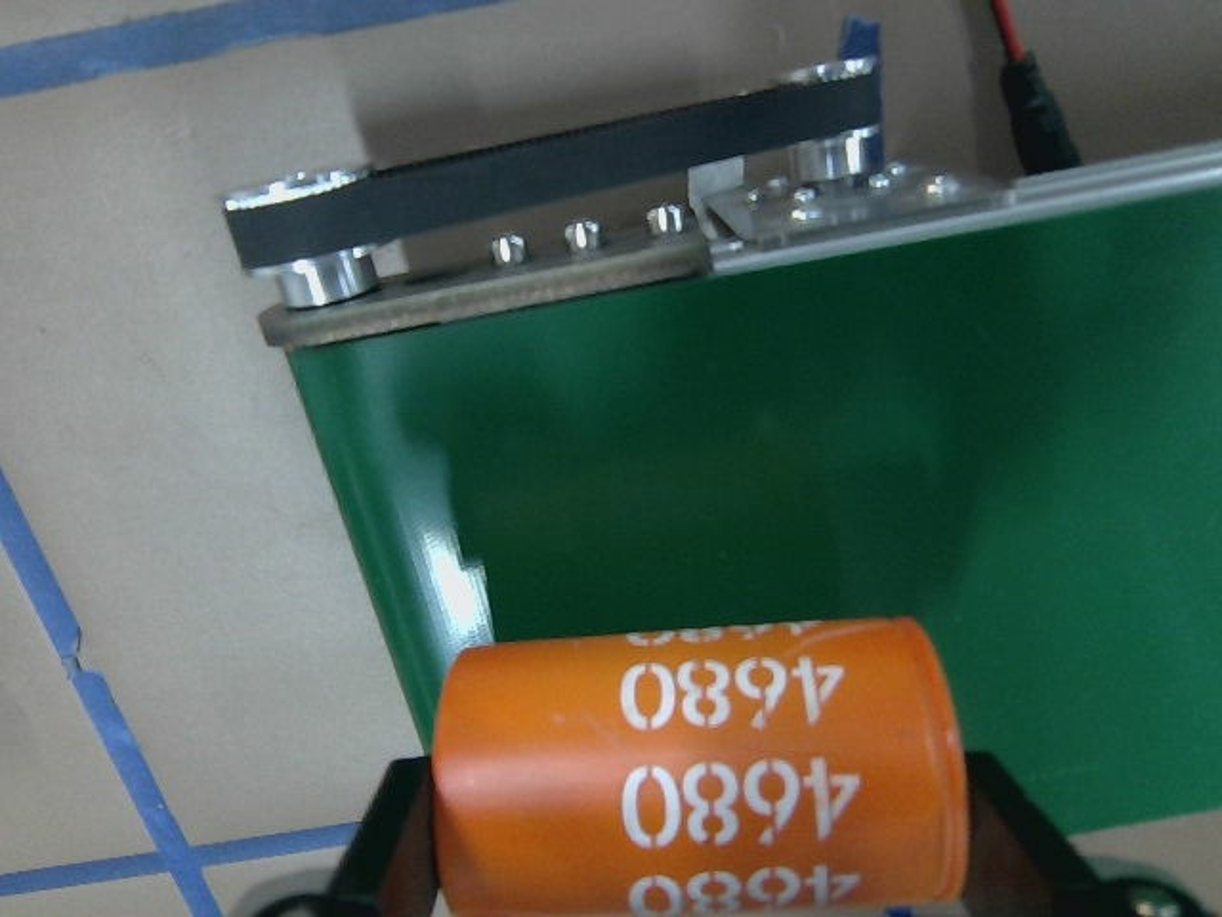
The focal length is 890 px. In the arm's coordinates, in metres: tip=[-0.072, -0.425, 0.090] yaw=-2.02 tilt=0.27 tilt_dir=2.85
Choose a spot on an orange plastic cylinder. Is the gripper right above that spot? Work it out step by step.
Orange plastic cylinder: pixel (760, 765)
Spot straight below the gripper: (670, 689)
Error right in the image ≈ 0.008 m
Error up in the image ≈ 0.024 m (as if seen from straight overhead; perspective puts the point's pixel below the landing spot)
Image right, in the arm's axes = (cos(yaw), sin(yaw)) = (cos(-2.02), sin(-2.02)) = (-0.434, -0.901)
Image up, in the arm's axes = (-sin(yaw), cos(yaw)) = (0.901, -0.434)
Move = error right · image right + error up · image up = 0.008 · (-0.434, -0.901) + 0.024 · (0.901, -0.434) = (0.018, -0.018) m
Target = tip + move = (-0.072, -0.425) + (0.018, -0.018) = (-0.054, -0.443) m
Distance to move = √(0.018² + (-0.018)²) = 0.025 m
Lined up (within 0.02 m)? 0.025 ≥ 0.02, so no
